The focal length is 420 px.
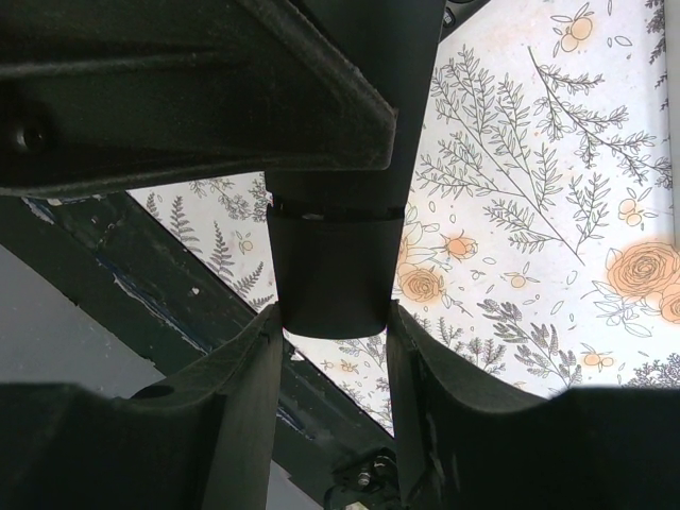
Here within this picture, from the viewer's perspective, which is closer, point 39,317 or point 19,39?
point 19,39

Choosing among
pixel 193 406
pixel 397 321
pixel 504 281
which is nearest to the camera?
pixel 193 406

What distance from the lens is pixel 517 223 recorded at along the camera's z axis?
260mm

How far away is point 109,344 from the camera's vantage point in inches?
14.38

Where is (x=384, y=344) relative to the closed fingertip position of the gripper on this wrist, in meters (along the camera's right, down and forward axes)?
(0.035, 0.047, 0.173)

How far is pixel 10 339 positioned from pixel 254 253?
0.271 metres

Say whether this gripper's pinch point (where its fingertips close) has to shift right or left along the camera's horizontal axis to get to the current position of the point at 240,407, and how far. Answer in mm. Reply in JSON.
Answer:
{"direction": "left", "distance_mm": 18}

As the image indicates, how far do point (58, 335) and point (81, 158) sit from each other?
36.0 centimetres

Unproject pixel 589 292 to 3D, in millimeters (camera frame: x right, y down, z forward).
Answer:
(166, 22, 276)

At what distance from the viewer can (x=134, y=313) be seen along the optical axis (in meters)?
0.343

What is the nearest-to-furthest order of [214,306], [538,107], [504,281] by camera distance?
[538,107], [504,281], [214,306]

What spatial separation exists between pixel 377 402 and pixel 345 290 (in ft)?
0.809

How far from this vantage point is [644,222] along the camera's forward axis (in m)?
0.249

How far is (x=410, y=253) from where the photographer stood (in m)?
0.281

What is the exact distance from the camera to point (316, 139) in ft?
0.285

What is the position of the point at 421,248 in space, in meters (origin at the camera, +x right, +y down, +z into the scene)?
(0.054, -0.008, 0.278)

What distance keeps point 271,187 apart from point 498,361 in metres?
0.263

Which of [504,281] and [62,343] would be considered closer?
[504,281]

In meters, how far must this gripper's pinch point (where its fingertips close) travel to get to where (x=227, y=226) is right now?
0.166

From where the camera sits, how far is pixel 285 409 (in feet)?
1.238

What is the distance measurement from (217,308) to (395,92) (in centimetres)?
27.8

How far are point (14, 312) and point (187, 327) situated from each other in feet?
0.536

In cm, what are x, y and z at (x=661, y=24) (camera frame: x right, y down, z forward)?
(15.6, -11.4, 20.2)

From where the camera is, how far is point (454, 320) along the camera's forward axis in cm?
30.2

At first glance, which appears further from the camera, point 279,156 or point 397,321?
point 397,321

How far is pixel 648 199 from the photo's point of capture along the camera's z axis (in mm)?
242

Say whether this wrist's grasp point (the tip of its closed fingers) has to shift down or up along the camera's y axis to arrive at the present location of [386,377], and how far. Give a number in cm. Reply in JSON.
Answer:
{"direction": "down", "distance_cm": 7.7}
